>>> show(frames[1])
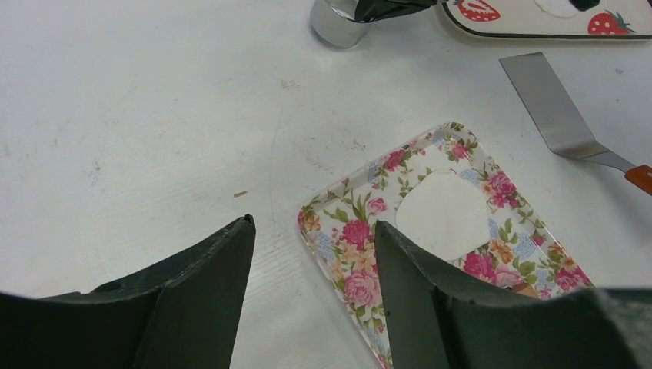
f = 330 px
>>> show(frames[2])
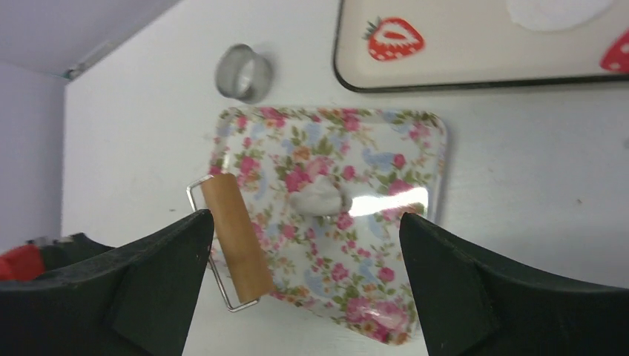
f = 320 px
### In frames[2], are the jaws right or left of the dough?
left

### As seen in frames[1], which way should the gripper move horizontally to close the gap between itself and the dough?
right

